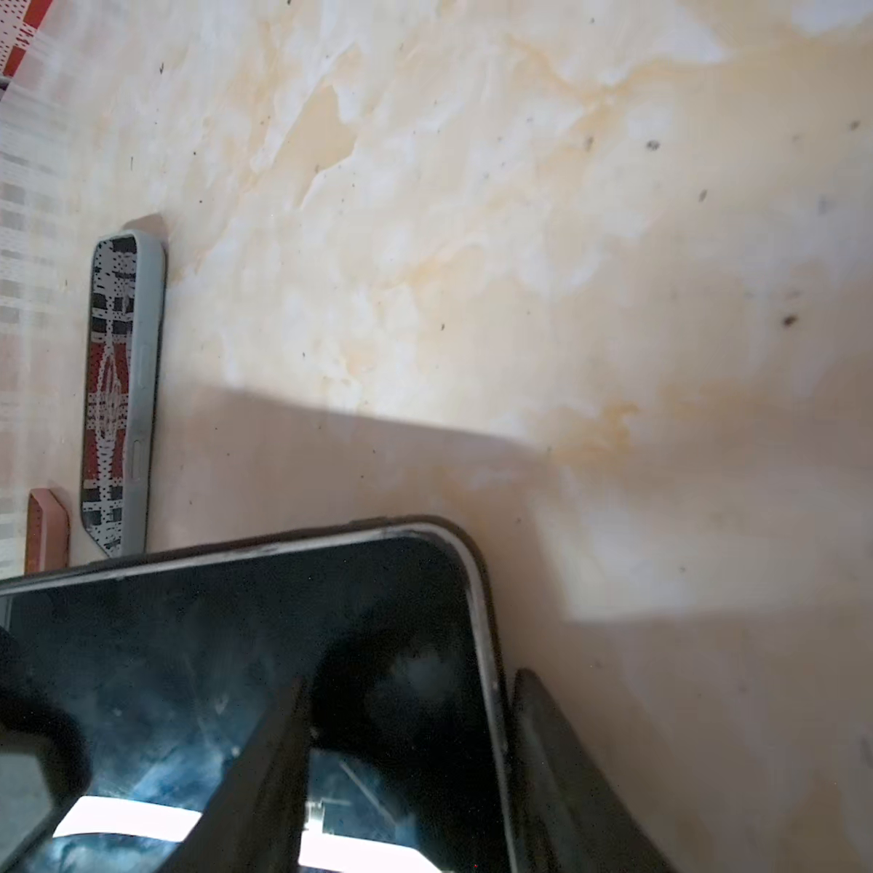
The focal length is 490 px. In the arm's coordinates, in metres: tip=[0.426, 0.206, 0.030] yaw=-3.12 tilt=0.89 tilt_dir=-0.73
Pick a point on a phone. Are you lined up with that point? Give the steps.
Phone: at (189, 664)
Spot straight below the gripper: (399, 705)
Gap right in the picture: about -0.044 m
Gap up in the picture: about 0.003 m
Picture right, in the arm's axes = (cos(yaw), sin(yaw)) = (cos(-3.12), sin(-3.12)) = (-1.000, -0.022)
Picture up, in the arm's axes = (-sin(yaw), cos(yaw)) = (0.022, -1.000)
Move = gap right * picture right + gap up * picture up = -0.044 * (-1.000, -0.022) + 0.003 * (0.022, -1.000) = (0.044, -0.002) m
Goal = tip + move = (0.426, 0.206) + (0.044, -0.002) = (0.470, 0.204) m
Length of the move = sqrt(0.044^2 + (-0.002)^2) = 0.044 m
Lined up (within 0.02 m)? 0.044 >= 0.02, so no
